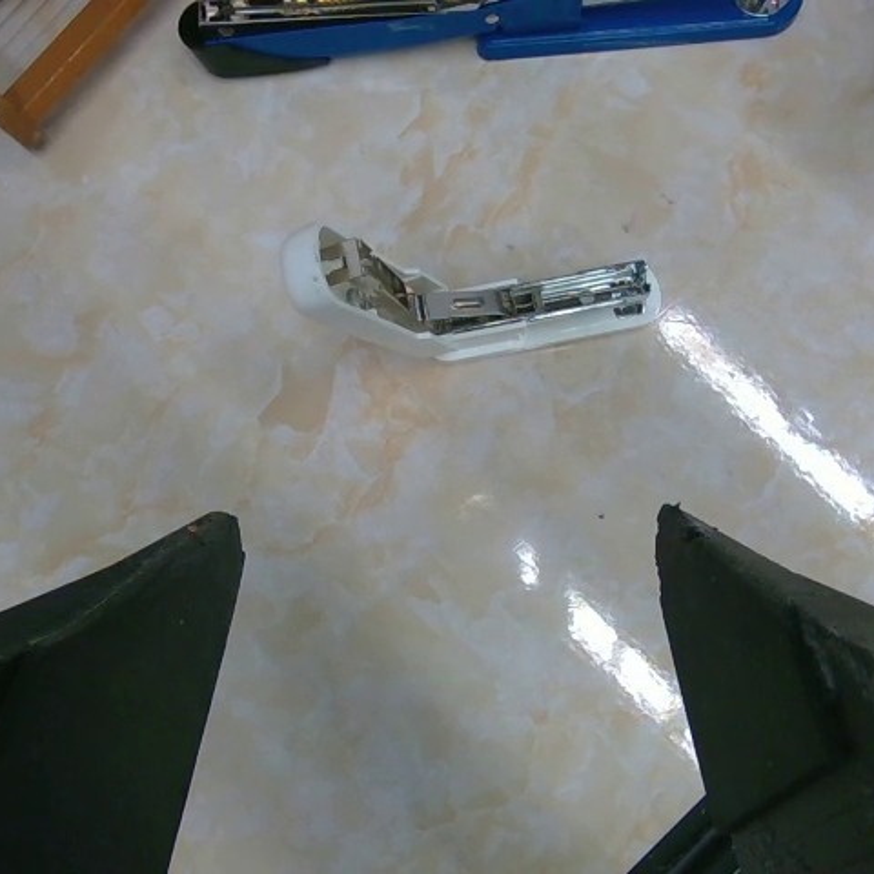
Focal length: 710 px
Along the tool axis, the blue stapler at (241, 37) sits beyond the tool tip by 26.7 centimeters.
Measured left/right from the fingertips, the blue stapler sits 9.4 centimeters left.
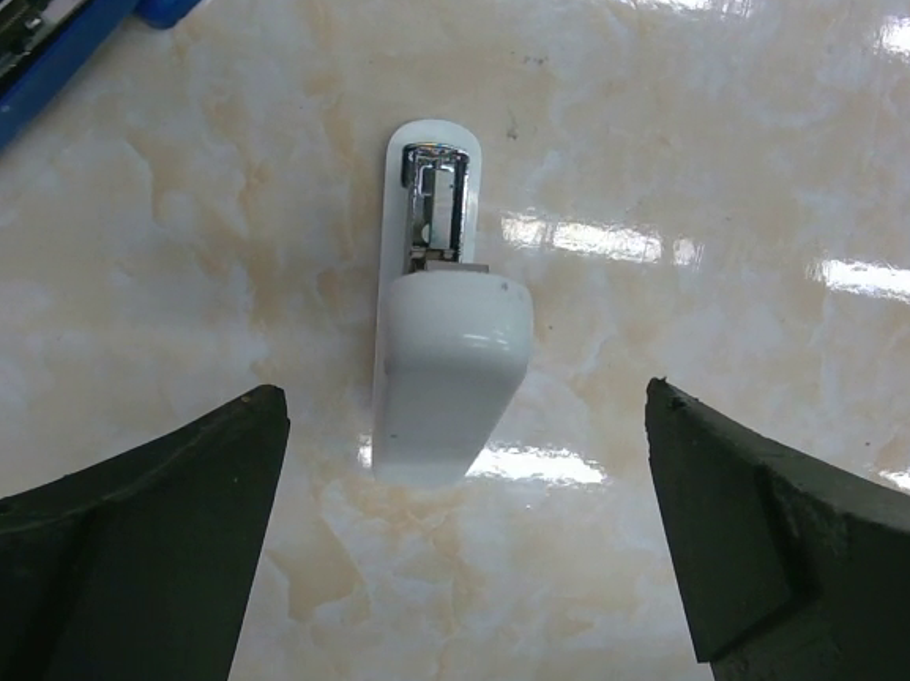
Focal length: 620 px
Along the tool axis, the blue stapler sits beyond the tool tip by 8.0 centimeters.
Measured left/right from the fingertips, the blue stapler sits 10.7 centimeters left.
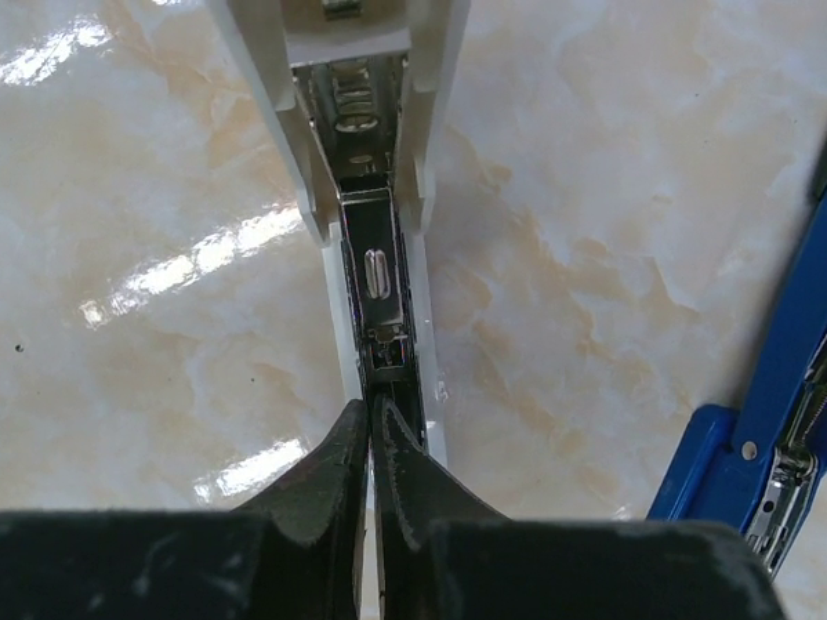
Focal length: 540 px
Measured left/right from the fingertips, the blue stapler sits 11.7 centimeters right.
